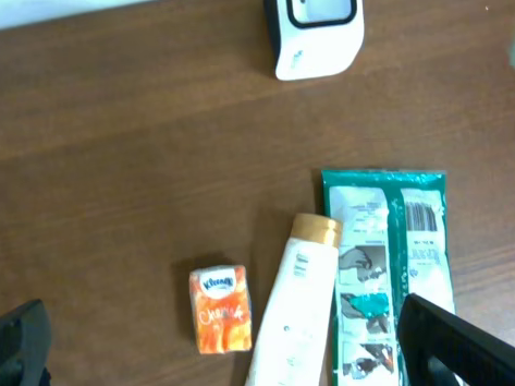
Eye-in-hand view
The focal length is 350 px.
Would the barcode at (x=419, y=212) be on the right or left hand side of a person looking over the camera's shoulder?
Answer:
Right
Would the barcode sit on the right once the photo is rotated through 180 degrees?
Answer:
No
